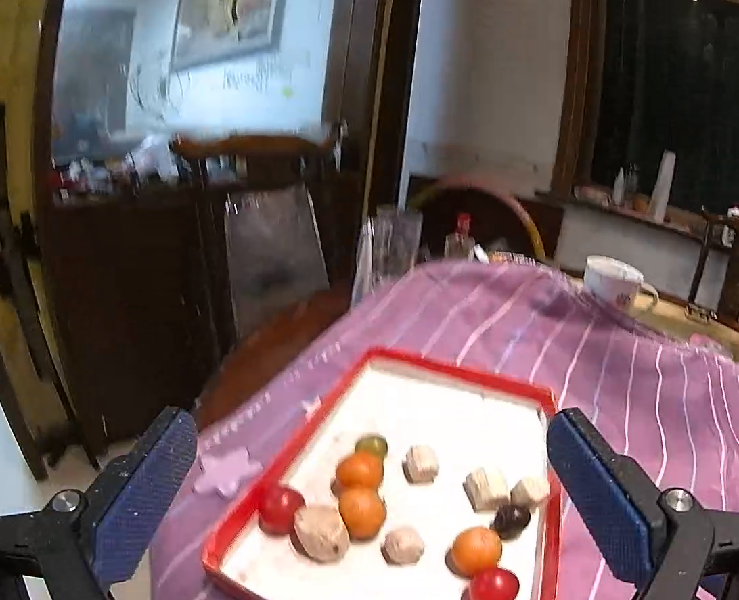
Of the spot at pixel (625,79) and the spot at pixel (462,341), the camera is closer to the spot at pixel (462,341).
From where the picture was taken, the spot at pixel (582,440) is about 8.7 cm away.
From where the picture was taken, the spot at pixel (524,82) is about 156.2 cm away.
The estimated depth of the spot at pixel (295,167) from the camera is 84.6 cm.
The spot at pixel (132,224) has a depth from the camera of 97.1 cm.
